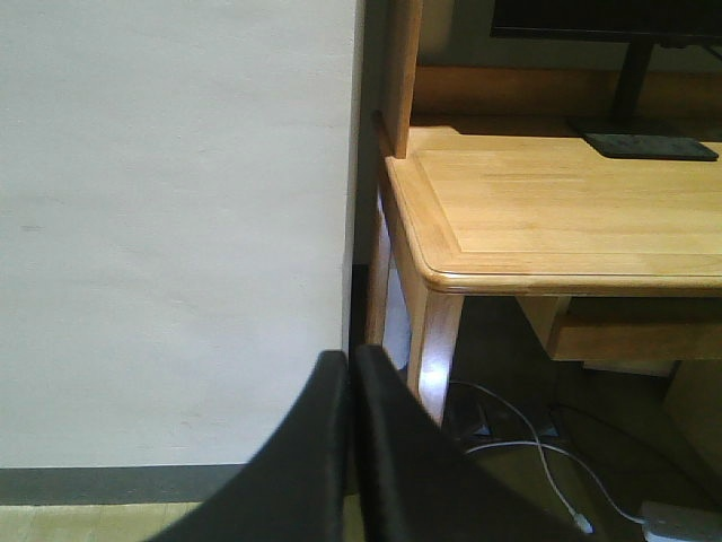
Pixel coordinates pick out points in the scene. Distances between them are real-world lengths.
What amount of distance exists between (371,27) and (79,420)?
2.738 feet

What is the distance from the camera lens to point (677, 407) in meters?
1.25

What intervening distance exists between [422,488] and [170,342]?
0.90 meters

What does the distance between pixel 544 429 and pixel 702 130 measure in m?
0.68

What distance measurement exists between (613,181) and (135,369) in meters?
0.78

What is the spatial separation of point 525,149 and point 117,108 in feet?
1.86

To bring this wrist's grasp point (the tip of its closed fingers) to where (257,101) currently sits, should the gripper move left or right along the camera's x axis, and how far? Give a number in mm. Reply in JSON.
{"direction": "left", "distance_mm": 118}

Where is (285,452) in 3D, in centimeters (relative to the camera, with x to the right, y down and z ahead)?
(-0.9, 2.9, 7.8)

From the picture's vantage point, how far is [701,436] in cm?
117.3

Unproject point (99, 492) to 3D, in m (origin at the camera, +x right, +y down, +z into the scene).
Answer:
(-0.475, 0.467, 1.074)

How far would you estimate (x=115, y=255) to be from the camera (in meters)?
0.82

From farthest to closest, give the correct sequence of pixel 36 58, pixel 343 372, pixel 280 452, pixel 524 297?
pixel 36 58, pixel 524 297, pixel 343 372, pixel 280 452

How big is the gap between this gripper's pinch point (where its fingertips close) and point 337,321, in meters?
0.80

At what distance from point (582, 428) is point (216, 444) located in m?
0.79

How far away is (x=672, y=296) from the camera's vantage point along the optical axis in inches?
21.22

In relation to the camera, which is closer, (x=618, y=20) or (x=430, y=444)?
(x=430, y=444)

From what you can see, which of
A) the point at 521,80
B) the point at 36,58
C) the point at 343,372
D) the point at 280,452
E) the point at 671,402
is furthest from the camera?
the point at 671,402

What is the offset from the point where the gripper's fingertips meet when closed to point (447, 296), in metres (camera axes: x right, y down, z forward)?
(0.098, 0.019, 0.440)

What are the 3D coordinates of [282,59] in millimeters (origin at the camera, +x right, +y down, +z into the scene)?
(-83, -234, 696)

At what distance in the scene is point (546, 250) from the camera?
576 mm

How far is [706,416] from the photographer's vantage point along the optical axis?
1.16 metres

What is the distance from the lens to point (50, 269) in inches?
32.76

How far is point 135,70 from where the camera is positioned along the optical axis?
694mm

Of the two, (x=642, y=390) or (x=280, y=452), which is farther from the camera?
(x=642, y=390)

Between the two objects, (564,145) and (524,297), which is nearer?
(524,297)

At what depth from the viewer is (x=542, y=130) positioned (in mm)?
908

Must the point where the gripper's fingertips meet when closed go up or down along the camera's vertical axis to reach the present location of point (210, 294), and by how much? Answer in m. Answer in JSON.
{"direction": "down", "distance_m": 0.042}
